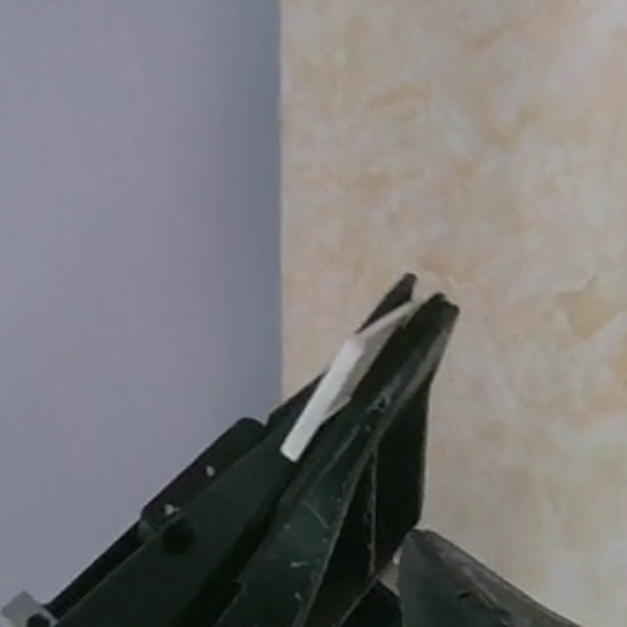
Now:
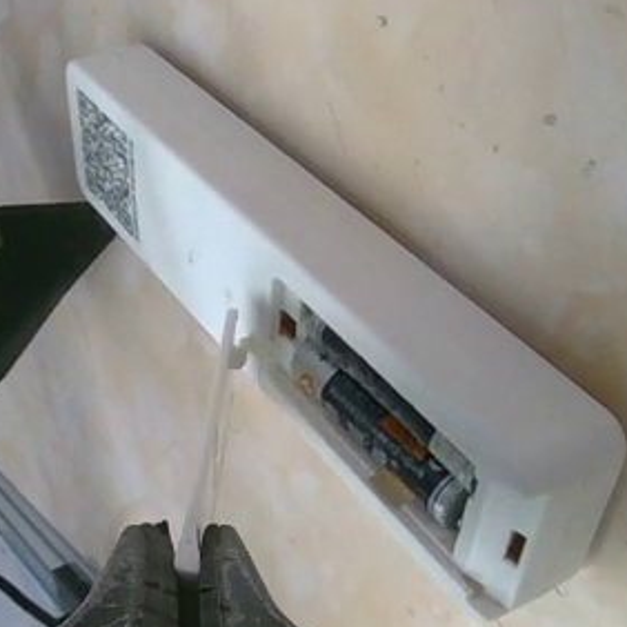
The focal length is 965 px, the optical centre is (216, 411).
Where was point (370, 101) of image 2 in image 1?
out of view
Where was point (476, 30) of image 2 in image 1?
out of view
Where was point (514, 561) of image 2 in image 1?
out of view
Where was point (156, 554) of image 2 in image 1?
on the gripper
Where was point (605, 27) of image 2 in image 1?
out of view
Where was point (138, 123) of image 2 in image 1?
out of view
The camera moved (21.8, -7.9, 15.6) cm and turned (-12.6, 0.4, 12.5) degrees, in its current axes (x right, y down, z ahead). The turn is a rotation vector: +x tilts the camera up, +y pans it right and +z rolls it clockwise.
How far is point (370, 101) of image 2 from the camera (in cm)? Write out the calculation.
Match in image 1: out of view, so can't triangulate
Depth by eye: about 15.8 cm
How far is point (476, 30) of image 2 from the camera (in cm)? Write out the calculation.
Match in image 1: out of view, so can't triangulate
Depth by eye: about 13.2 cm
